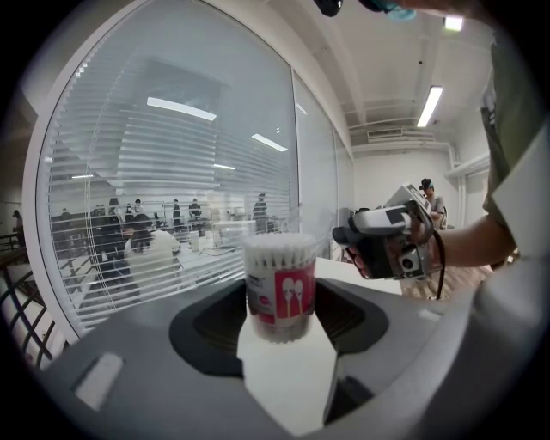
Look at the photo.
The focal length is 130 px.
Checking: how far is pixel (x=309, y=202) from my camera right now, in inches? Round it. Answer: around 36 inches
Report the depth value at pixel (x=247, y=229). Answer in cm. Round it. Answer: around 52 centimeters
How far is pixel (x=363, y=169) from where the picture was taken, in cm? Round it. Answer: around 310 centimeters
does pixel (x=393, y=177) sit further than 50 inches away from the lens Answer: yes
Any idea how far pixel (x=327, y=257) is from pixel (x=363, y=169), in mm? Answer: around 3231 millimeters
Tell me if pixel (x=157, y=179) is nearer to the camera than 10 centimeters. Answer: no
